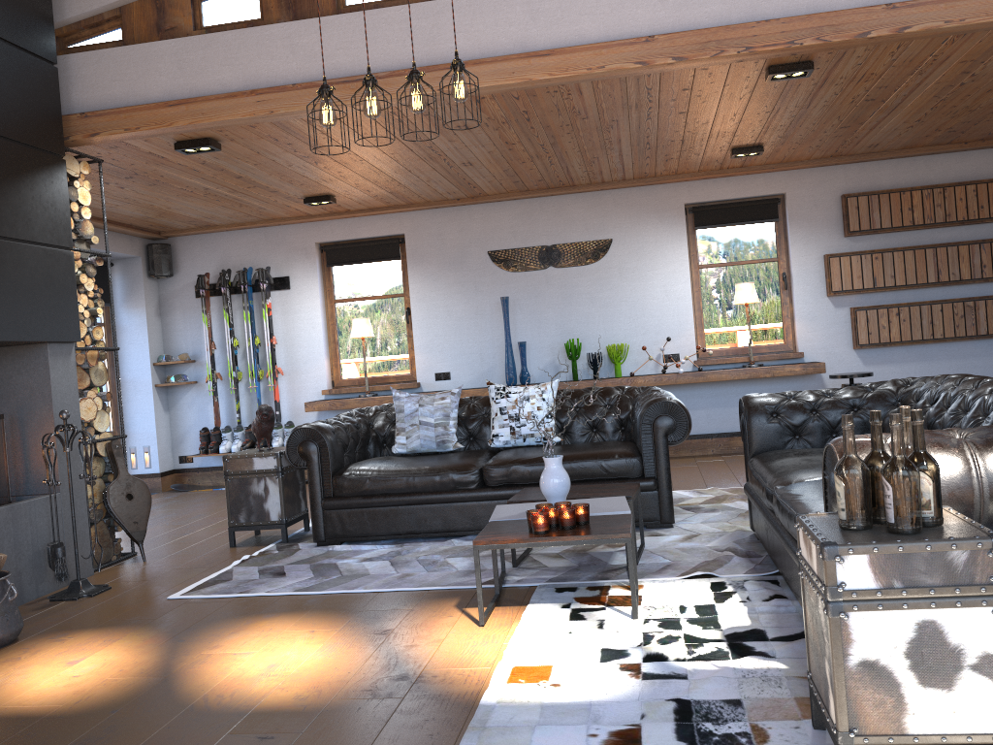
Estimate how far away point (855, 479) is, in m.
2.111
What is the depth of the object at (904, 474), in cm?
207.7
